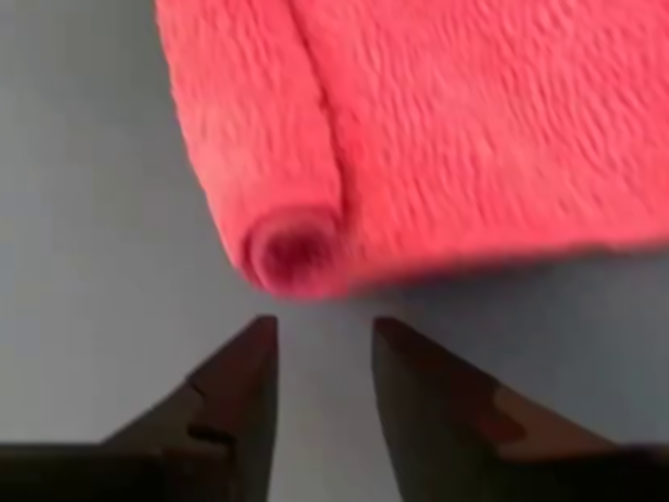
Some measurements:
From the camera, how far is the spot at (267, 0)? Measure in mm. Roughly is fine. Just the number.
123
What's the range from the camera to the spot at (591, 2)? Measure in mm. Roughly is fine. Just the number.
121
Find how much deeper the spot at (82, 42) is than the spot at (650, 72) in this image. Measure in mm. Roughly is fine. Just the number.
64
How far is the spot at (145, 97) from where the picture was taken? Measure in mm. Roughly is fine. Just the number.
167
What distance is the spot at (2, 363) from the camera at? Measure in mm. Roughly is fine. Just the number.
190
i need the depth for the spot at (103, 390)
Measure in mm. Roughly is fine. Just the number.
170
